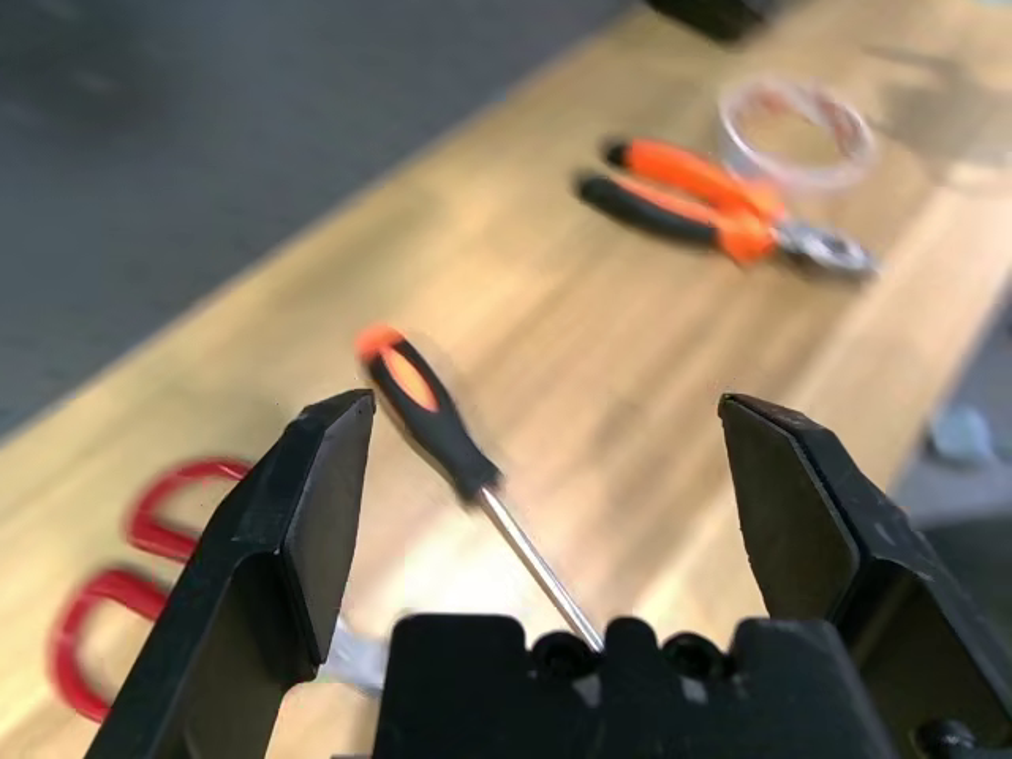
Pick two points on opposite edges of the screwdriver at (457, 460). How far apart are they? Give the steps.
Actual span ≈ 14.1 cm
Opposite edges: (370, 329), (562, 617)
Span in the image = √((562 - 370)² + (617 - 329)²) = 346 px
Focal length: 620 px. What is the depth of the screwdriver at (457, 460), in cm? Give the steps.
Depth = focal length · actual span / span in the image = 620 · 14.1 / 346 = 25.3 cm
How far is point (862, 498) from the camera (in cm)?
8.6
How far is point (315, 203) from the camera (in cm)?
31.1
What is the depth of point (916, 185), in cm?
35.3
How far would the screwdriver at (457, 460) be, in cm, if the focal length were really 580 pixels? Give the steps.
Depth = focal length · actual span / span in the image = 580 · 14.1 / 346 = 23.6 cm
